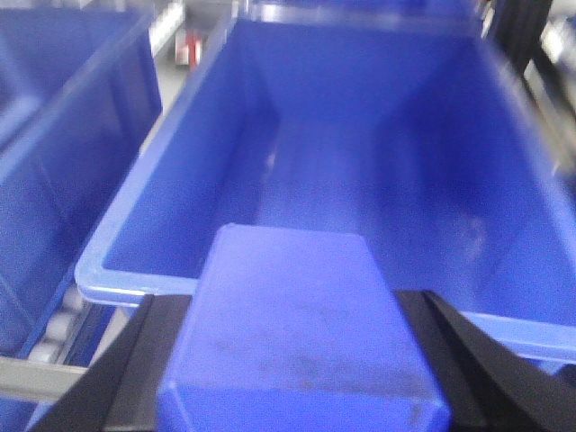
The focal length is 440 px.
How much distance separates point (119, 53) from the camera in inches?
22.05

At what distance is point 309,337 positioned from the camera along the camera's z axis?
0.07 m

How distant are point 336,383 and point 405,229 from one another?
51.6 cm

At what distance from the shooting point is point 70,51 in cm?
69.6

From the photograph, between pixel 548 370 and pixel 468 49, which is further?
pixel 468 49

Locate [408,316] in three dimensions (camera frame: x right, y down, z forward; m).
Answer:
(0.025, 0.024, 0.091)

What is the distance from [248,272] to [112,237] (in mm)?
270

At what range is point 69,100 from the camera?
465 millimetres

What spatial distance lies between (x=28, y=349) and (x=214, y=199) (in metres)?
0.26

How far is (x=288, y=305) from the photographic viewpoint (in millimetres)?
79

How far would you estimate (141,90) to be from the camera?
645 mm

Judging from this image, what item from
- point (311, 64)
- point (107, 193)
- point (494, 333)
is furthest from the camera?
point (311, 64)

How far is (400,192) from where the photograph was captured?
60.7cm

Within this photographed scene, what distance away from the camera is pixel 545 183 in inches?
14.78

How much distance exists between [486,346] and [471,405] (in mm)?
16

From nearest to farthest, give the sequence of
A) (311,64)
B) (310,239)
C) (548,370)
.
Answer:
(310,239)
(548,370)
(311,64)

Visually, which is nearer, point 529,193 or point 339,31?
point 529,193

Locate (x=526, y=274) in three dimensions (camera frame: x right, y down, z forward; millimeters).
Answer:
(203, 62, 382)

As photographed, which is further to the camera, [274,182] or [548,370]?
[274,182]

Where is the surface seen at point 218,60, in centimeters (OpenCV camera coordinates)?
(-8.5, -17.2, 54.5)

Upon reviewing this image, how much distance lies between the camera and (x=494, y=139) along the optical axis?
48.8cm

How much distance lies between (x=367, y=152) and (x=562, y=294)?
1.255 feet

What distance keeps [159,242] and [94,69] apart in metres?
0.24
